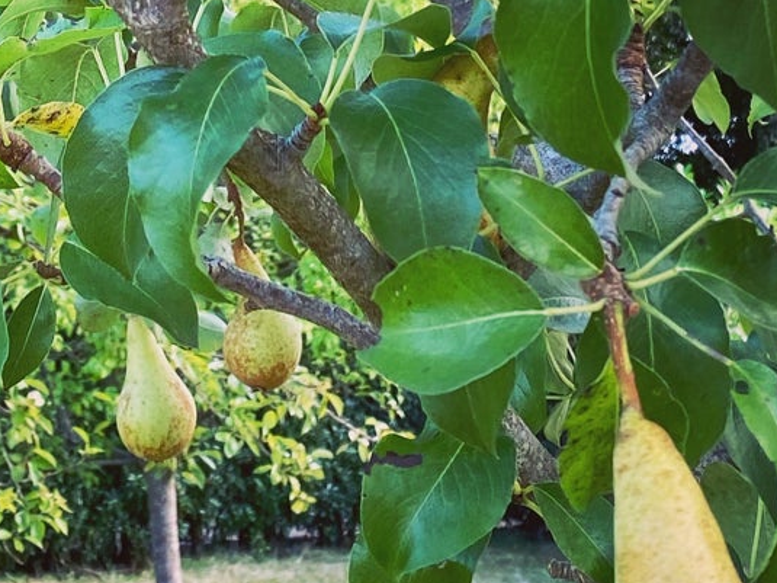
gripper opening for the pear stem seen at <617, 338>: 0.3 centimeters.
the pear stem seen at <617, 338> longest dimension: 3.7 centimeters.
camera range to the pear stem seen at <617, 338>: 61.4 centimeters.
